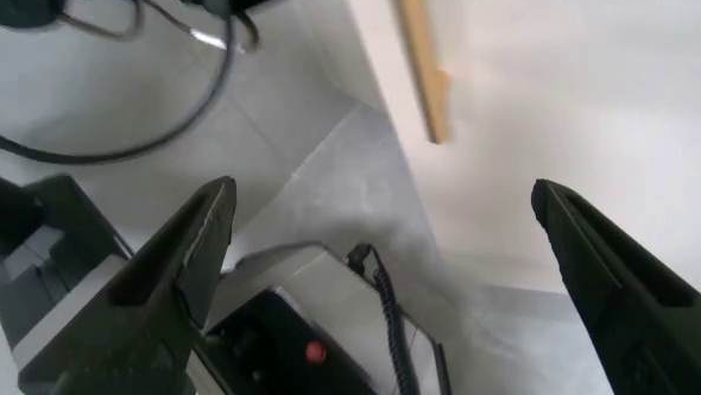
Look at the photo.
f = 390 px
> At what distance from the camera does pixel (257, 133) appear?
About 33.4 inches
> What's the camera depth reading for pixel (320, 296)?
About 23.1 inches
> I'd like to know the distance between pixel (319, 392) and pixel (320, 296).
About 5.1 inches
> distance camera pixel (319, 392)
About 21.7 inches
> What's the distance from my viewpoint to pixel (259, 189)?
About 37.0 inches
> the depth at pixel (1, 117)?
About 21.9 inches
